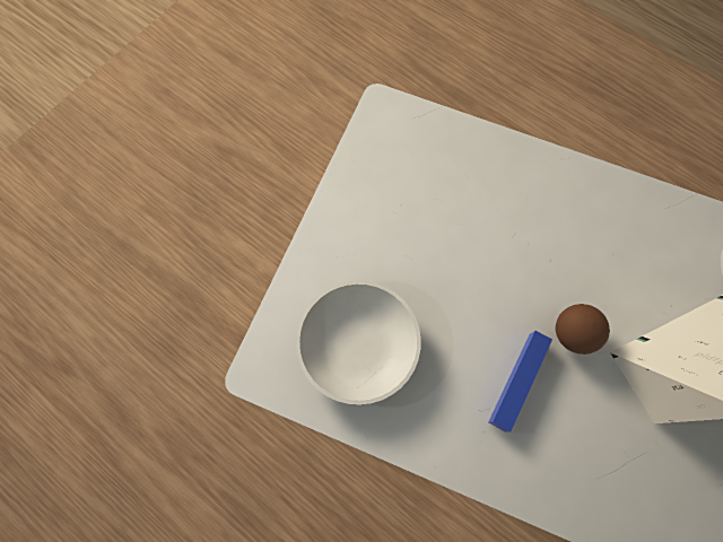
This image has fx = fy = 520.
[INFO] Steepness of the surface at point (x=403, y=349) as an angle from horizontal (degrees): 44°
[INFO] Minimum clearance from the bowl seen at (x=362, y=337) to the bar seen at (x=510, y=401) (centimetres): 7.0 cm
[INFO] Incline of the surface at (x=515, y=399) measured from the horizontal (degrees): 0°
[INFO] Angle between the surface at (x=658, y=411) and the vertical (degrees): 0°
